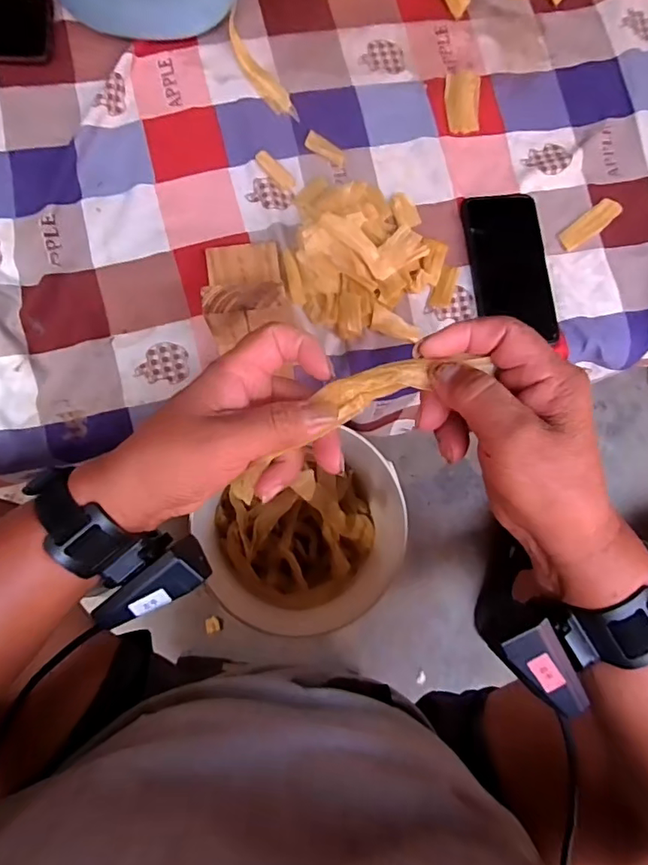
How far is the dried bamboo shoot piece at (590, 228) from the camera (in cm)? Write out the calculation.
Edge pixels: (561, 247), (619, 202)
Actual span ≈ 7.8 cm
Span in the image = √((619 - 561)² + (247 - 202)²) = 73 px
Focal length ≈ 510 px
Depth = focal length · actual span / span in the image = 510 · 7.8 / 73 = 54.5 cm
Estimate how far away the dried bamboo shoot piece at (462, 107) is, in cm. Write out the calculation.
Edge pixels: (464, 70), (461, 136)
Actual span ≈ 7.3 cm
Span in the image = √((464 - 461)² + (136 - 70)²) = 66 px
Depth = focal length · actual span / span in the image = 510 · 7.3 / 66 = 56.4 cm
